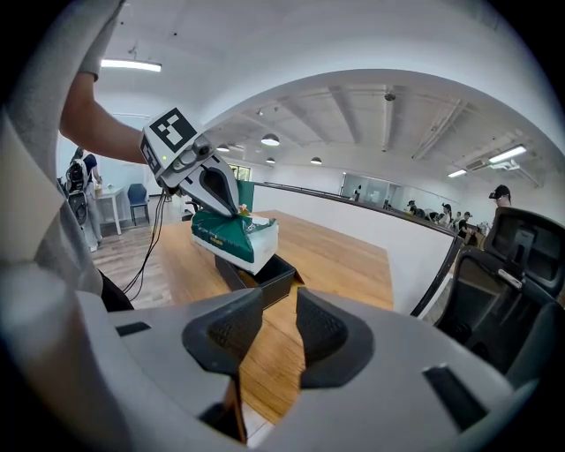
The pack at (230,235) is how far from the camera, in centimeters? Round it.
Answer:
Looks like 20 cm.
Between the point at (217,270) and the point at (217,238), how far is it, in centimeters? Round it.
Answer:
They're about 23 cm apart.
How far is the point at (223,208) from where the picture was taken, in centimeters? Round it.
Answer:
Somewhere near 21 cm.
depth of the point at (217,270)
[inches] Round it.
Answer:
I'd estimate 15 in.
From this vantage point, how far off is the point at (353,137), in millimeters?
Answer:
Estimated at 4545 mm.
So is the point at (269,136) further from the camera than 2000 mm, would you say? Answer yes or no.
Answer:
yes
